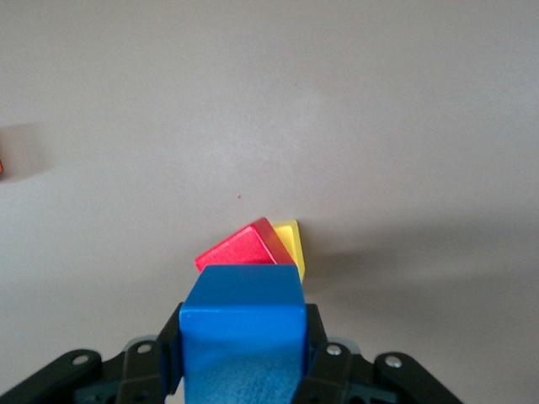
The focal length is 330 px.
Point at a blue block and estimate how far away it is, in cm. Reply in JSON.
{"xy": [244, 311], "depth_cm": 12.6}
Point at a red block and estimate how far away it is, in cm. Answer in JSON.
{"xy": [255, 244], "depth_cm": 19.6}
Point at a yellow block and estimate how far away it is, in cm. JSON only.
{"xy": [287, 231], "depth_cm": 25.8}
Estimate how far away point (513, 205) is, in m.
0.28
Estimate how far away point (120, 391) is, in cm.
8.9
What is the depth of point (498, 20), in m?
0.27
